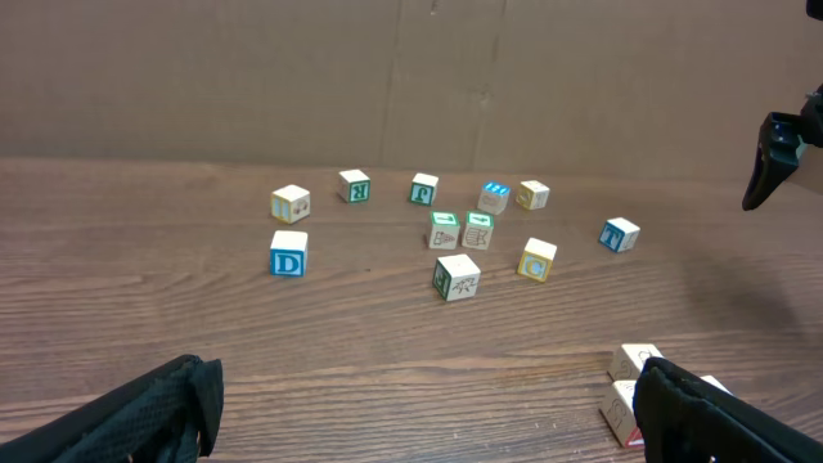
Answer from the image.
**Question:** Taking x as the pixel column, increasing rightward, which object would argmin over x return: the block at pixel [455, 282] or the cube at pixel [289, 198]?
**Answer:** The cube.

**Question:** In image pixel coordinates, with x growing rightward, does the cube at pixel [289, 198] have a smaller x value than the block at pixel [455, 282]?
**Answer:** Yes.

